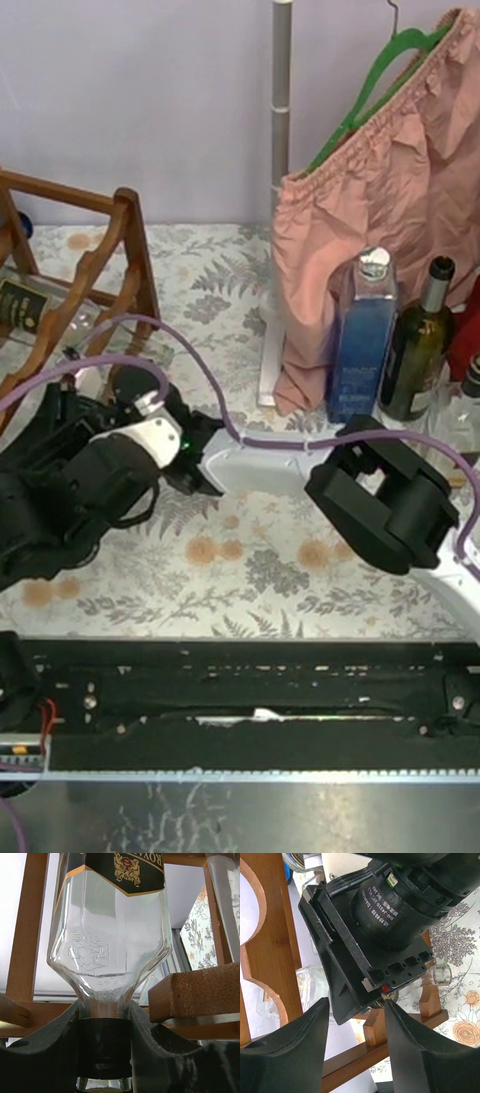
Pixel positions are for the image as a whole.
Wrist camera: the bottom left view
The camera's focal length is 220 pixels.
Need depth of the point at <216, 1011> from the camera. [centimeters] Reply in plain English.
The depth of the point at <216, 1011> is 7.0 centimeters.
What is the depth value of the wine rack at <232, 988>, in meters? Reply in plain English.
The z-distance from the camera to the wine rack at <232, 988> is 0.068 meters.
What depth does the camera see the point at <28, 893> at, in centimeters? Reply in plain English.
Looking through the camera, the point at <28, 893> is about 21.0 centimeters away.
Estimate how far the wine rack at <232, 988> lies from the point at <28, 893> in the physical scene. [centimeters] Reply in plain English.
Going straight from the point at <28, 893> to the wine rack at <232, 988> covers 20.8 centimeters.
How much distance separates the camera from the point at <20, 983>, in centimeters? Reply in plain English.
The range from the camera to the point at <20, 983> is 18.3 centimeters.
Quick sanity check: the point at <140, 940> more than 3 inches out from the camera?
yes
